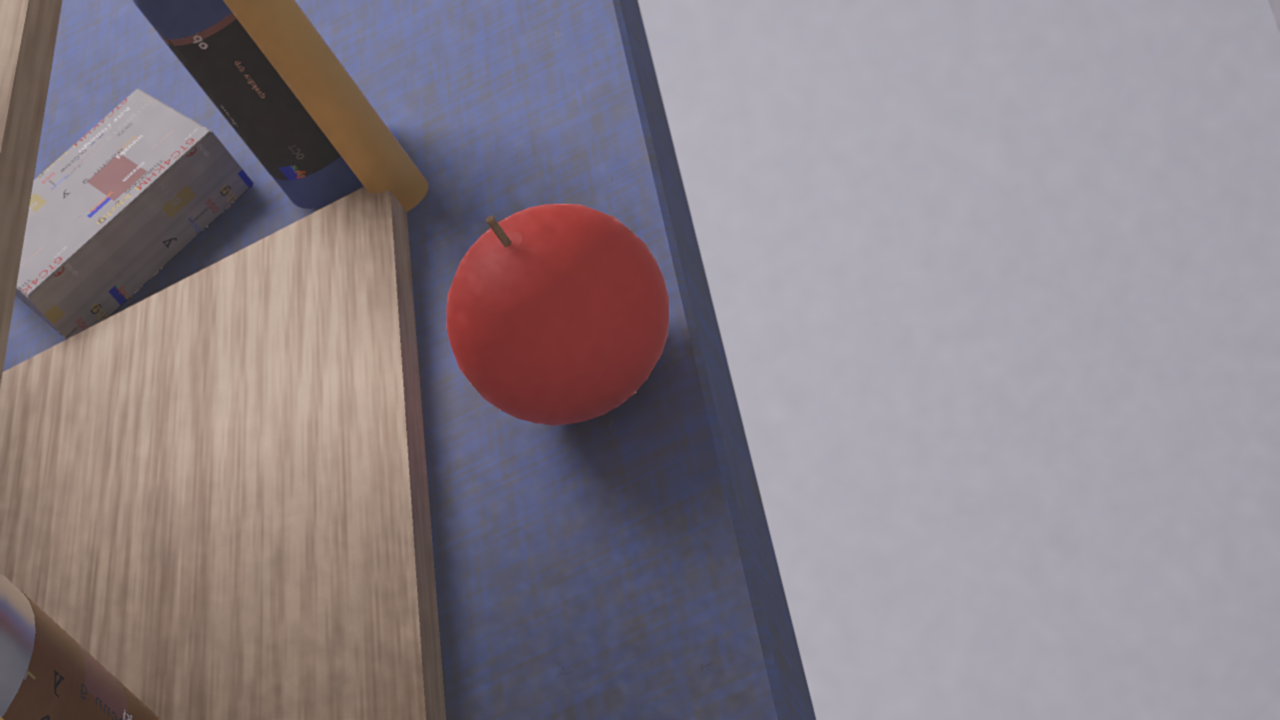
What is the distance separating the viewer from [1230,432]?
1690mm

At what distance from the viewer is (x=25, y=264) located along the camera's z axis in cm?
77.7

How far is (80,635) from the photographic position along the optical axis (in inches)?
25.10

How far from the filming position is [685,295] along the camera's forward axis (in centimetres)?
63.2

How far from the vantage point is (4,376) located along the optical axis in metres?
0.765

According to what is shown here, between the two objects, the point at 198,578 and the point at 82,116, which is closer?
the point at 198,578

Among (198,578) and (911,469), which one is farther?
(911,469)

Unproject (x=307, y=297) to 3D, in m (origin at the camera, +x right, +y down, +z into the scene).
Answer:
(-0.112, -0.021, 0.706)

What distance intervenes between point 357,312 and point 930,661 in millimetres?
1073

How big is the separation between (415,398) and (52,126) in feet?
1.126

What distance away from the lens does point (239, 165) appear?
0.791m

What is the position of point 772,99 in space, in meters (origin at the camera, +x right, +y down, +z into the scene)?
(0.145, -0.286, 2.297)

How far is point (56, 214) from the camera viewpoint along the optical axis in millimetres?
793

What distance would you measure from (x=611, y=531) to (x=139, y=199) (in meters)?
0.285

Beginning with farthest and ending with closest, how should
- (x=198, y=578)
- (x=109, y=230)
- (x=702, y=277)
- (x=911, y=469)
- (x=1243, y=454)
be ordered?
(x=911, y=469), (x=1243, y=454), (x=109, y=230), (x=702, y=277), (x=198, y=578)

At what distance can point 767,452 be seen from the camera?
1926mm

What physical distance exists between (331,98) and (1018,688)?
1055 millimetres
